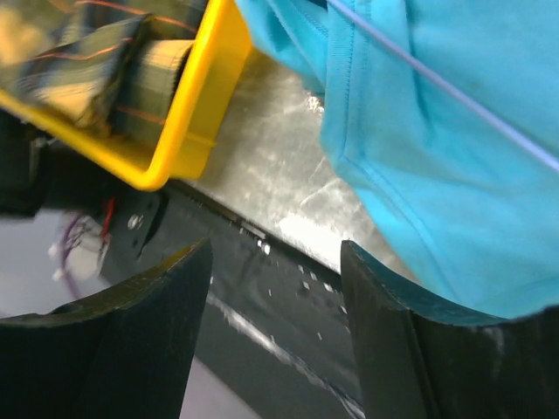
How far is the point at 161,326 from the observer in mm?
92

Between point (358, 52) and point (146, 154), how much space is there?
0.193 meters

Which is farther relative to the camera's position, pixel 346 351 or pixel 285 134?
pixel 285 134

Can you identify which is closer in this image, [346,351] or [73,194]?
[346,351]

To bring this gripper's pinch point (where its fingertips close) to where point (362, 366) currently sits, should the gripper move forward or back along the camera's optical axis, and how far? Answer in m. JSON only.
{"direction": "back", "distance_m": 0.042}

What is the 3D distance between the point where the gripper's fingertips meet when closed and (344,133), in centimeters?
9.1

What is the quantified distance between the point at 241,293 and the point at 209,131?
0.451 ft

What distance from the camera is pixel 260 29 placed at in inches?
7.81

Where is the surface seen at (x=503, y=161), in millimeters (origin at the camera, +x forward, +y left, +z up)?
(163, -104, 22)

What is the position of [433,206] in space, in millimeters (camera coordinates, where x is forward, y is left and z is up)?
(197, -85, 1)

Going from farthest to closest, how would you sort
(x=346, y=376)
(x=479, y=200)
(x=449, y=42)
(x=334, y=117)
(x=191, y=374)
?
(x=191, y=374) → (x=346, y=376) → (x=334, y=117) → (x=479, y=200) → (x=449, y=42)

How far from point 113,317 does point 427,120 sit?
168 mm

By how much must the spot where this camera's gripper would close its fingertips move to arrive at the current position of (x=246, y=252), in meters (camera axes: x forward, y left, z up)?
(0.130, 0.027, -0.018)

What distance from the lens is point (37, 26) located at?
1.207 feet

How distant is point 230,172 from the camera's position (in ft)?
0.971

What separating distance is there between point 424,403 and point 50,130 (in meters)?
0.345

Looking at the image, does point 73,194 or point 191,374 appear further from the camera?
point 73,194

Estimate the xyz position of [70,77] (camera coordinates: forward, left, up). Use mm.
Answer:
(252, 161, 97)

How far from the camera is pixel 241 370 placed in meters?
0.269

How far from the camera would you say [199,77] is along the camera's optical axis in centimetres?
24.3

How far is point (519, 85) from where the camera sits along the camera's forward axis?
0.142 metres

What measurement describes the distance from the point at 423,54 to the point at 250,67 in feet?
0.550

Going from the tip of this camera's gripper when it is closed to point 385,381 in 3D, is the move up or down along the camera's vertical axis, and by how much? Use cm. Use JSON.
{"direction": "down", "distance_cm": 2.4}

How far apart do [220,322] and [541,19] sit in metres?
0.273

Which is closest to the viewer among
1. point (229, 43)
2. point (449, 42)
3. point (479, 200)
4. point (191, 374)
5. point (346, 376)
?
point (449, 42)

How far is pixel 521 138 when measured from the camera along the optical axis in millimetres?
151

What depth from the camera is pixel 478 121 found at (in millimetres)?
161
